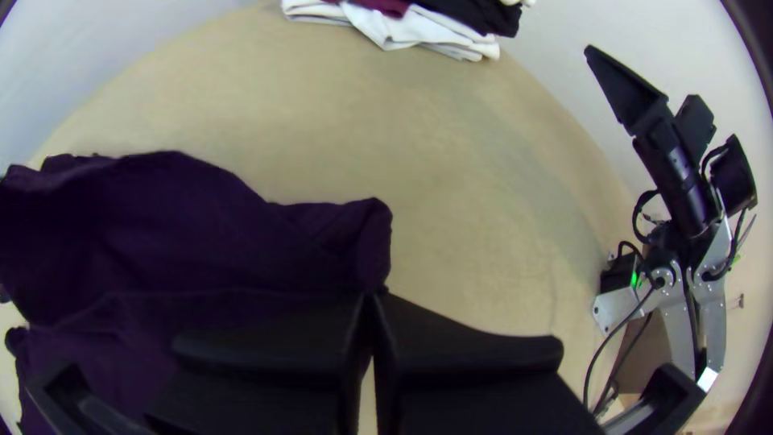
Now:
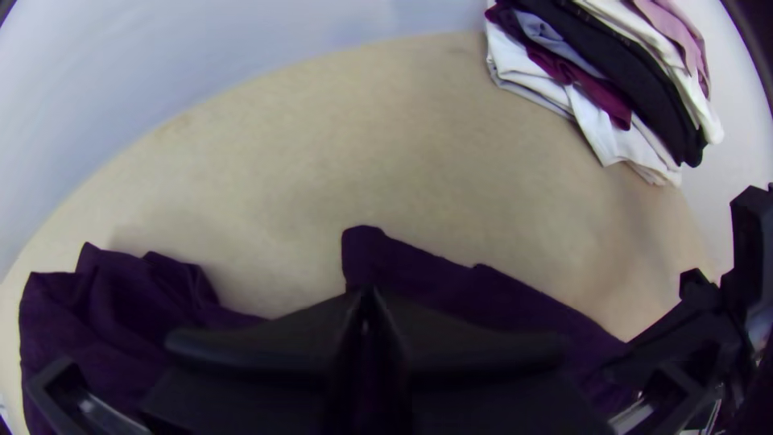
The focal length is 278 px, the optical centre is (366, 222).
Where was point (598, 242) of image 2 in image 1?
[361, 93]
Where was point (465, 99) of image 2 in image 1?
[259, 35]
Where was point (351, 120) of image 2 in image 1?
[181, 66]
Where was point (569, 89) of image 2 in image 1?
[343, 4]
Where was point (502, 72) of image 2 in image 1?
[286, 9]
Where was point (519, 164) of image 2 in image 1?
[287, 61]
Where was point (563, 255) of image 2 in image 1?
[314, 103]
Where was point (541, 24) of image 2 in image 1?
out of view
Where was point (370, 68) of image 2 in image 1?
[201, 35]
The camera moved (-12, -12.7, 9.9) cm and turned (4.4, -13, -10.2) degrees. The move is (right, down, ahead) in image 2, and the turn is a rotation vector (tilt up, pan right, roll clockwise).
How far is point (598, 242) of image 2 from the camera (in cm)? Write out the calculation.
Match in image 1: (361, 93)
Lens distortion: too large to triangulate
Estimated depth ≈ 17.8 cm
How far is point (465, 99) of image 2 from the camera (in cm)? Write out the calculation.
Match in image 1: (259, 35)
Lens distortion: too large to triangulate
Estimated depth ≈ 22.7 cm
